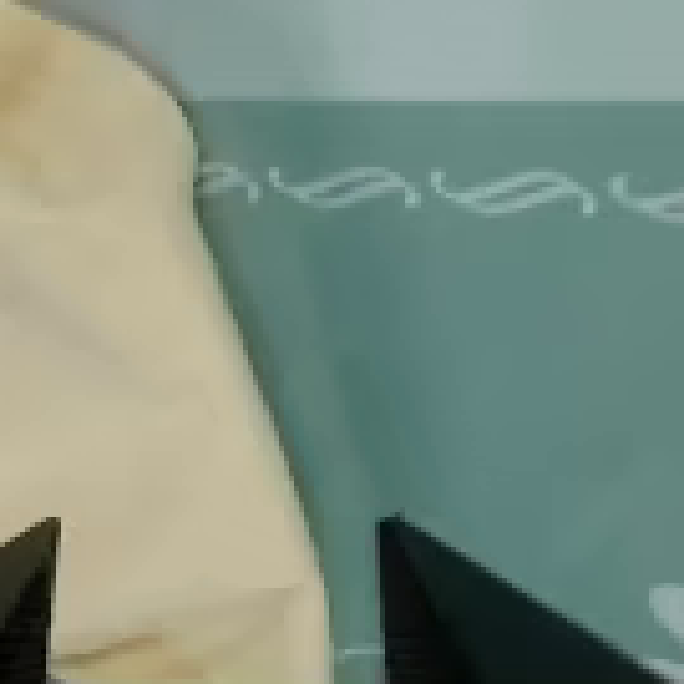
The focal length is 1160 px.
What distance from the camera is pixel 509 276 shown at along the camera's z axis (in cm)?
24.9

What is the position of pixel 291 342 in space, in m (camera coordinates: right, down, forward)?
(-0.012, 0.000, 0.270)

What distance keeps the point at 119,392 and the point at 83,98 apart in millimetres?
71

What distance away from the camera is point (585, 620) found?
10.54 inches

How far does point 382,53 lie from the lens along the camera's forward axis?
24.2cm

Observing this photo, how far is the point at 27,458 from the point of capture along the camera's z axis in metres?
0.29

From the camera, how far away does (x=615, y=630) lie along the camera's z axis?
26.6cm

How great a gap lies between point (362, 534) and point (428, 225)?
0.256 ft

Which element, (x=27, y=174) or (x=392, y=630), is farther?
(x=27, y=174)

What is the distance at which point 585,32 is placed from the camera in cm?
22.9

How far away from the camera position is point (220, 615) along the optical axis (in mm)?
291

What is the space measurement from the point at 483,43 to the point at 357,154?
0.04 meters

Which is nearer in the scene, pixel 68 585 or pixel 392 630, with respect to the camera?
pixel 392 630

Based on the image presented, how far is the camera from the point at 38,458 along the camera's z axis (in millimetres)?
292

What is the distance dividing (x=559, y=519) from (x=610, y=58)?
0.325 feet

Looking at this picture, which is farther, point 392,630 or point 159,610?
point 159,610

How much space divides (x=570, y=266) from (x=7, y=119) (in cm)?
13.4

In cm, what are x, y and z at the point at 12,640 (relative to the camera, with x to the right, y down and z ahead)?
(-4.6, 4.2, 15.8)

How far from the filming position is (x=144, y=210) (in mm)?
263

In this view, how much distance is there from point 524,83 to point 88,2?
0.323ft

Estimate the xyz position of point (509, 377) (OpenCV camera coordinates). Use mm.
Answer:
(36, 8, 256)
